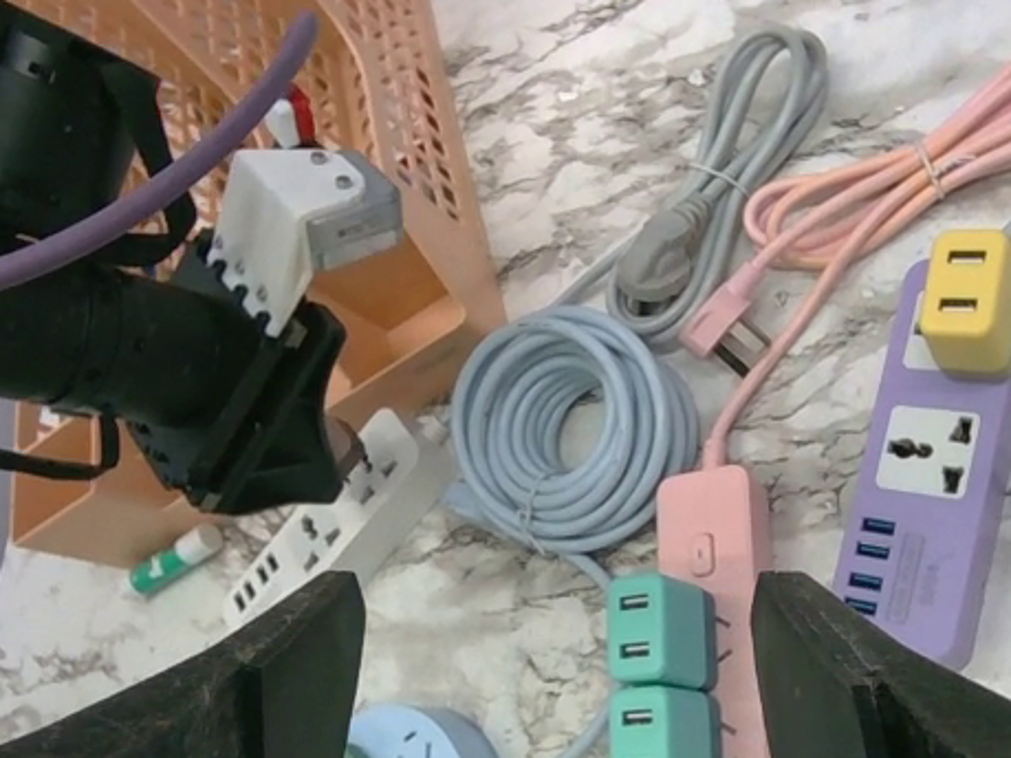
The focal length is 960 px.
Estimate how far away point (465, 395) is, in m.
0.458
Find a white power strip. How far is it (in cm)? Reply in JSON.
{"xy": [340, 534], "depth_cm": 51.5}
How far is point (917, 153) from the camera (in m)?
0.413
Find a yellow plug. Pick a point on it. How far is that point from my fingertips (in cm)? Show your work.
Where the fingertips would meet: pixel (559, 591), depth ≈ 14.9 cm
Yellow plug: pixel (970, 296), depth ≈ 32.3 cm
Ahead = object depth − fingertip depth = 32.3 − 14.9 = 17.4 cm
Right of the fingertips ≈ 13.1 cm
Down from the fingertips ≈ -7.8 cm
Total distance = √(ahead² + right² + down²) = √(17.4² + 13.1² + (-7.8)²) = 23.1 cm
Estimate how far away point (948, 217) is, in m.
0.415
